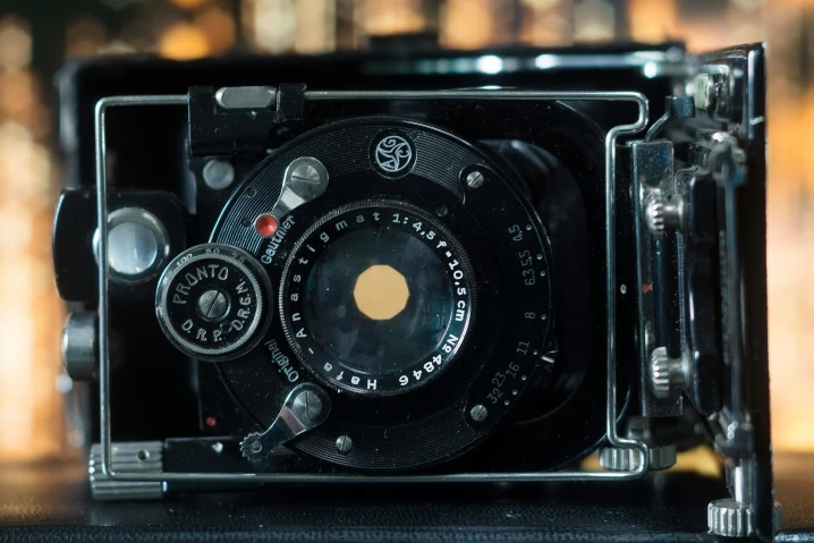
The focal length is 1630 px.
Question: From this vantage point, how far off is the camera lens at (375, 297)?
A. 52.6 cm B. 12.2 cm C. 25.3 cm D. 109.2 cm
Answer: C.

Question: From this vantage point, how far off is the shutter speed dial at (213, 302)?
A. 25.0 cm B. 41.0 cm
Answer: A.

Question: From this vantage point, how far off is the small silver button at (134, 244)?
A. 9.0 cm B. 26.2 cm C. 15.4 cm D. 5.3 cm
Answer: B.

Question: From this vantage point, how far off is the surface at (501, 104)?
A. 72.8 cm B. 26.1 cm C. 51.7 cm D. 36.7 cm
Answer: B.

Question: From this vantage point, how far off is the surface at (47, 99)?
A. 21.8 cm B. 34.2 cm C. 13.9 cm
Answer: B.

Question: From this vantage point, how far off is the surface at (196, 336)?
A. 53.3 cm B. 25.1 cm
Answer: B.

